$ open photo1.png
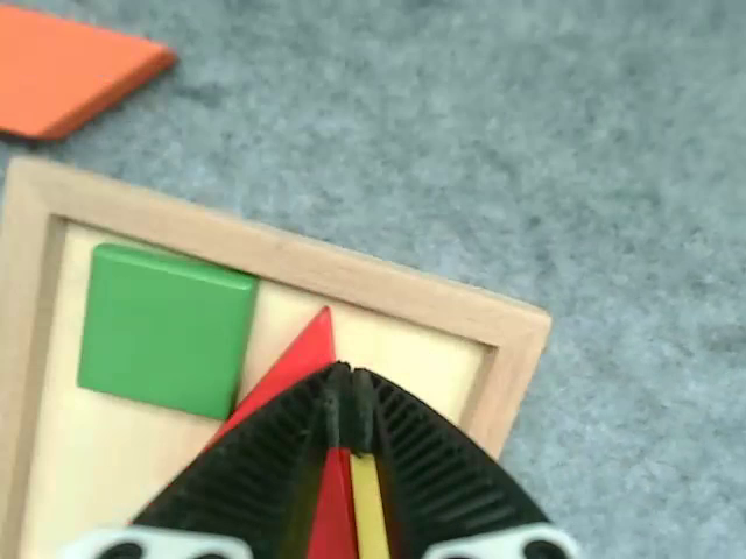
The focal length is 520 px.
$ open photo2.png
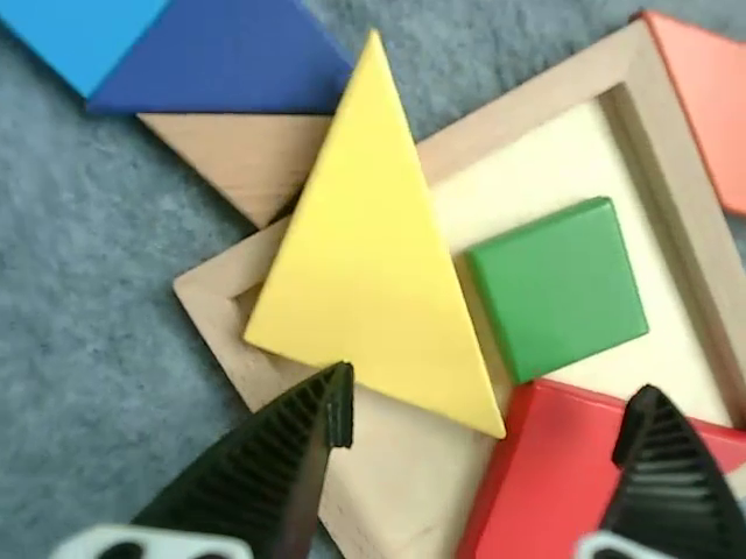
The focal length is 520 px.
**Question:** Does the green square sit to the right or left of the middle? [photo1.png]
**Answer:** left

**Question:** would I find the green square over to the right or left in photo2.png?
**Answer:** right

